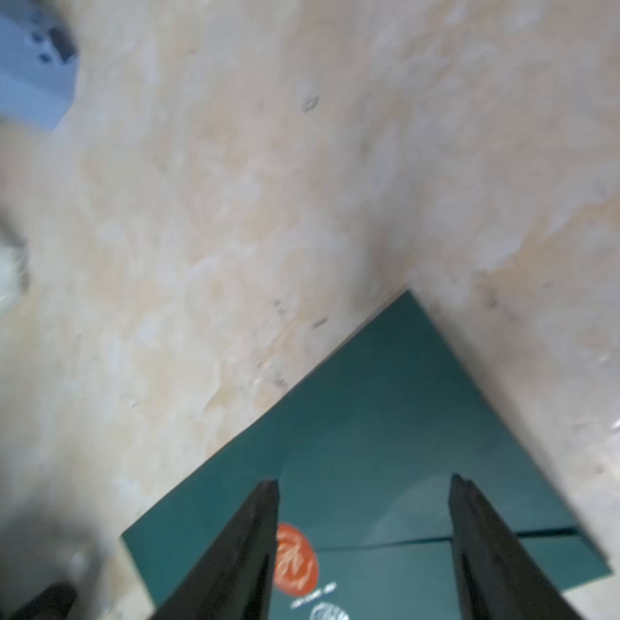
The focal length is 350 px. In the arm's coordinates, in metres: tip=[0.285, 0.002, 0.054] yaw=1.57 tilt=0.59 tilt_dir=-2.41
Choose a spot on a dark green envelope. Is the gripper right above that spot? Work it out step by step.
Dark green envelope: pixel (363, 442)
Spot straight below the gripper: (401, 435)
Offset right in the image ≈ -0.017 m
Offset up in the image ≈ -0.005 m
Image right, in the arm's axes = (cos(yaw), sin(yaw)) = (cos(1.57), sin(1.57)) = (0.001, 1.000)
Image up, in the arm's axes = (-sin(yaw), cos(yaw)) = (-1.000, 0.001)
Move = offset right × image right + offset up × image up = -0.017 × (0.001, 1.000) + (-0.005) × (-1.000, 0.001) = (0.005, -0.017) m
New position = tip + move = (0.285, 0.002) + (0.005, -0.017) = (0.290, -0.015) m
Length of the move = √(0.005² + (-0.017)²) = 0.018 m
Lined up (within 0.02 m)? 0.018 < 0.02, so yes
